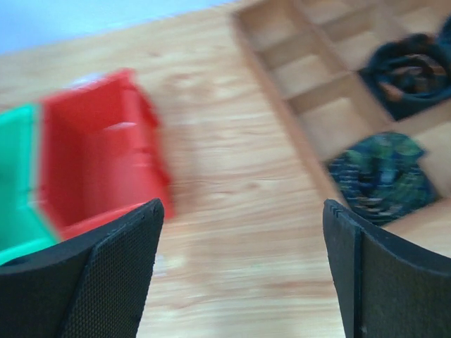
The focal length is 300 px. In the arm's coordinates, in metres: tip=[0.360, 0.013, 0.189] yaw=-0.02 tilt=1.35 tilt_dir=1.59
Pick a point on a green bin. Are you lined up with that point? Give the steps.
Green bin: at (6, 232)
Going straight down, the gripper lands at: (280, 266)
Error right in the picture ≈ -0.339 m
Error up in the picture ≈ 0.046 m
Picture right, in the arm's axes = (cos(yaw), sin(yaw)) = (cos(-0.02), sin(-0.02)) = (1.000, -0.020)
Picture up, in the arm's axes = (-sin(yaw), cos(yaw)) = (0.020, 1.000)
Move = error right × picture right + error up × picture up = -0.339 × (1.000, -0.020) + 0.046 × (0.020, 1.000) = (-0.338, 0.053) m
Goal = tip + move = (0.360, 0.013) + (-0.338, 0.053) = (0.022, 0.066) m
Distance to move = √((-0.338)² + 0.053²) = 0.342 m
Lined up (within 0.02 m)? 0.342 ≥ 0.02, so no
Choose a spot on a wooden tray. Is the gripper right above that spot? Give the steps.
Wooden tray: at (309, 40)
Going straight down, the gripper lands at: (280, 266)
Error right in the picture ≈ 0.051 m
Error up in the picture ≈ 0.275 m
Picture right, in the arm's axes = (cos(yaw), sin(yaw)) = (cos(-0.02), sin(-0.02)) = (1.000, -0.020)
Picture up, in the arm's axes = (-sin(yaw), cos(yaw)) = (0.020, 1.000)
Move = error right × picture right + error up × picture up = 0.051 × (1.000, -0.020) + 0.275 × (0.020, 1.000) = (0.056, 0.274) m
Goal = tip + move = (0.360, 0.013) + (0.056, 0.274) = (0.416, 0.287) m
Distance to move = √(0.056² + 0.274²) = 0.280 m
Lined up (within 0.02 m)? 0.280 ≥ 0.02, so no
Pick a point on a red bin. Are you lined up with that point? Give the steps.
Red bin: at (103, 174)
Going straight down, the gripper lands at: (280, 266)
Error right in the picture ≈ -0.224 m
Error up in the picture ≈ 0.120 m
Picture right, in the arm's axes = (cos(yaw), sin(yaw)) = (cos(-0.02), sin(-0.02)) = (1.000, -0.020)
Picture up, in the arm's axes = (-sin(yaw), cos(yaw)) = (0.020, 1.000)
Move = error right × picture right + error up × picture up = -0.224 × (1.000, -0.020) + 0.120 × (0.020, 1.000) = (-0.222, 0.124) m
Goal = tip + move = (0.360, 0.013) + (-0.222, 0.124) = (0.138, 0.137) m
Distance to move = √((-0.222)² + 0.124²) = 0.254 m
Lined up (within 0.02 m)? 0.254 ≥ 0.02, so no
